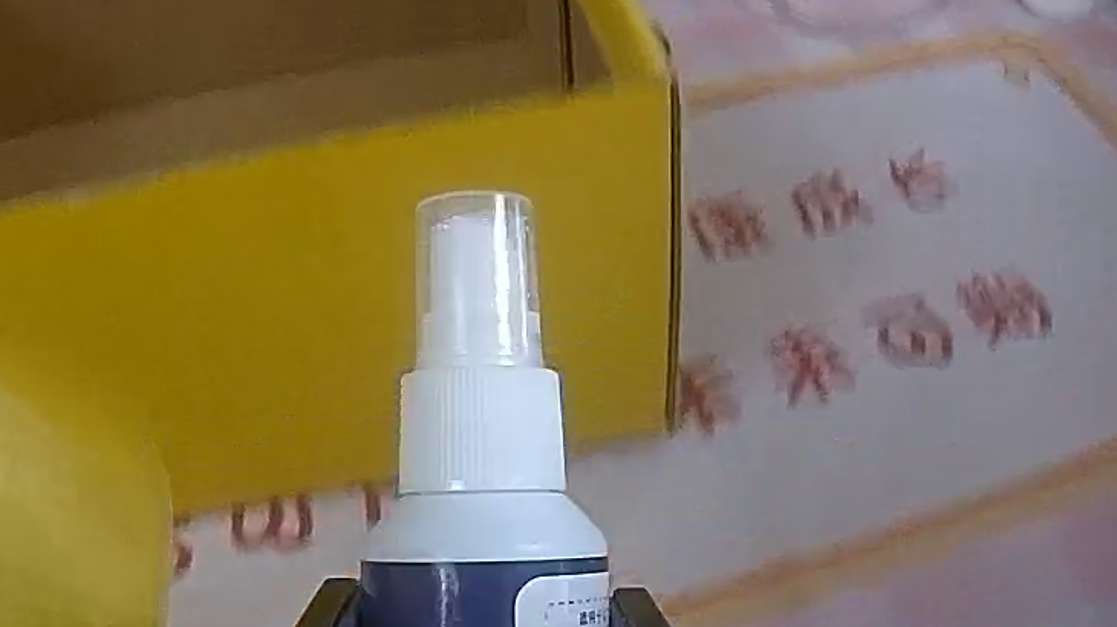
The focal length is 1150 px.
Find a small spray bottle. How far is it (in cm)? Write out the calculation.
Position in the image: (485, 574)
Opposite edges: (365, 562), (606, 558)
Size in pixels = √((606 - 365)² + (562 - 558)²) = 241 px
True size ≈ 2.6 cm
Distance from the camera = focal length × true size / size in pixels = 1150 × 2.6 / 241 = 12.4 cm
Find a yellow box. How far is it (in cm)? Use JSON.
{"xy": [162, 104], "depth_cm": 44.0}
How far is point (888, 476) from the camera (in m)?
0.29
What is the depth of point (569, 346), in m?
0.28
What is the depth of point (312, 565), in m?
0.29
